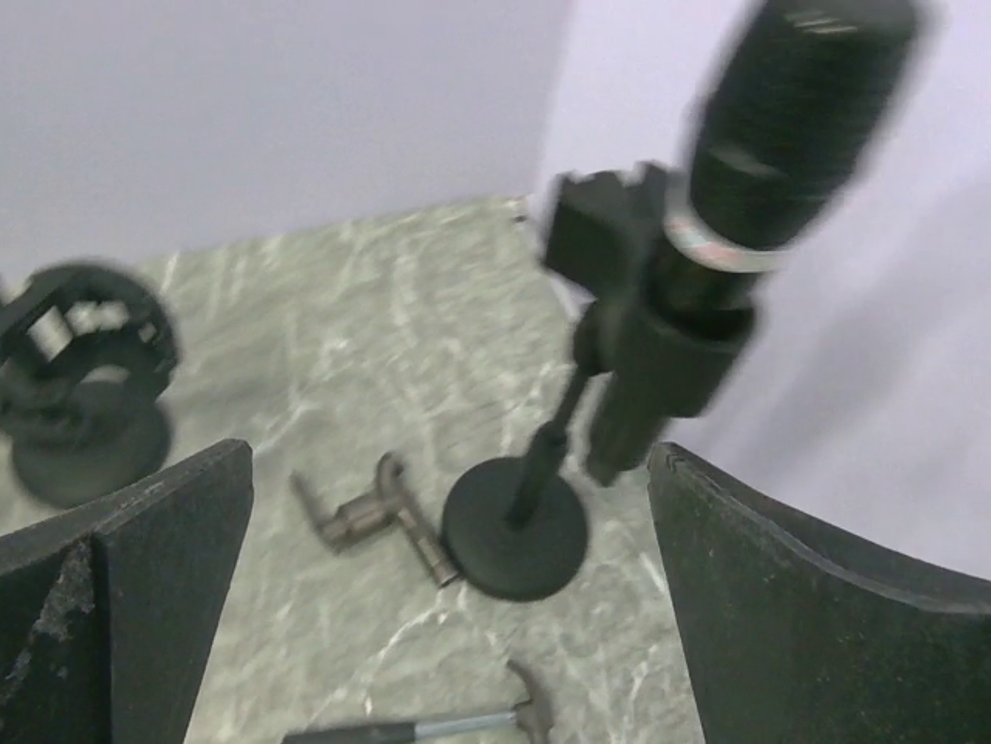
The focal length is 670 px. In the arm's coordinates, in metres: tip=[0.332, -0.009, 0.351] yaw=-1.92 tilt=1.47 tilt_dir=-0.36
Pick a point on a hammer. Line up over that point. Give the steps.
Hammer: at (530, 713)
Spot straight below the gripper: (423, 700)
Offset right in the picture ≈ 0.067 m
Offset up in the picture ≈ -0.009 m
Picture right, in the arm's axes = (cos(yaw), sin(yaw)) = (cos(-1.92), sin(-1.92)) = (-0.342, -0.940)
Picture up, in the arm's axes = (-sin(yaw), cos(yaw)) = (0.940, -0.342)
Move = offset right * picture right + offset up * picture up = 0.067 * (-0.342, -0.940) + (-0.009) * (0.940, -0.342) = (-0.031, -0.060) m
Goal = tip + move = (0.332, -0.009) + (-0.031, -0.060) = (0.301, -0.069) m
Length of the move = sqrt((-0.031)^2 + (-0.060)^2) = 0.068 m
Already lined up (within 0.02 m)? 0.068 >= 0.02, so no
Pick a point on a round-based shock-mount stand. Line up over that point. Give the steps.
Round-based shock-mount stand: at (70, 402)
Spot straight below the gripper: (423, 700)
Offset right in the picture ≈ -0.204 m
Offset up in the picture ≈ 0.124 m
Picture right, in the arm's axes = (cos(yaw), sin(yaw)) = (cos(-1.92), sin(-1.92)) = (-0.342, -0.940)
Picture up, in the arm's axes = (-sin(yaw), cos(yaw)) = (0.940, -0.342)
Move = offset right * picture right + offset up * picture up = -0.204 * (-0.342, -0.940) + 0.124 * (0.940, -0.342) = (0.186, 0.149) m
Goal = tip + move = (0.332, -0.009) + (0.186, 0.149) = (0.518, 0.140) m
Length of the move = sqrt(0.186^2 + 0.149^2) = 0.238 m
Already lined up (within 0.02 m)? 0.238 >= 0.02, so no
